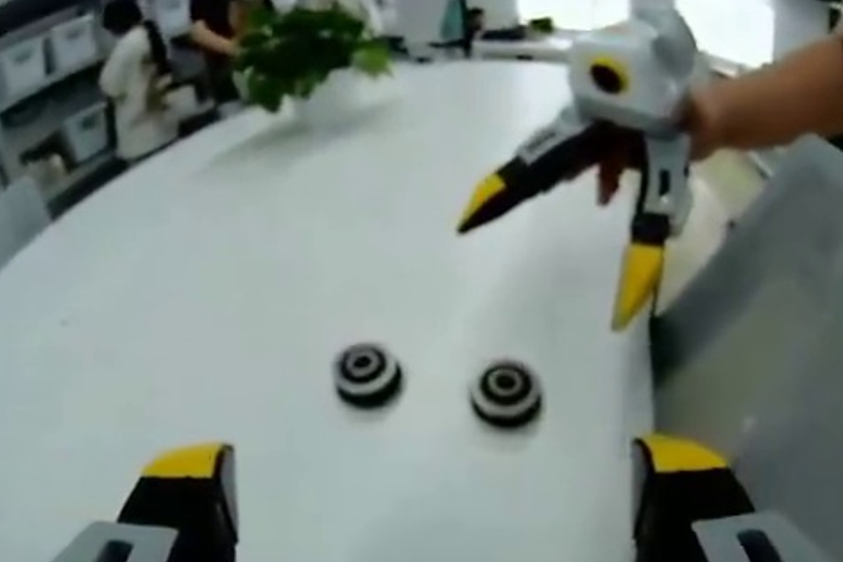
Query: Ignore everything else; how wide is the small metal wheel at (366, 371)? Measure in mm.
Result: About 43 millimetres across.
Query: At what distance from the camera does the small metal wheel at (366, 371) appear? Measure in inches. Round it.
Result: 9 inches, roughly.
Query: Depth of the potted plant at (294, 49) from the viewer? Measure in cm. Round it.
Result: That's 61 centimetres.
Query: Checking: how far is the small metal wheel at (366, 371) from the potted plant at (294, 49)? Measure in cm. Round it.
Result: Best guess: 65 centimetres.
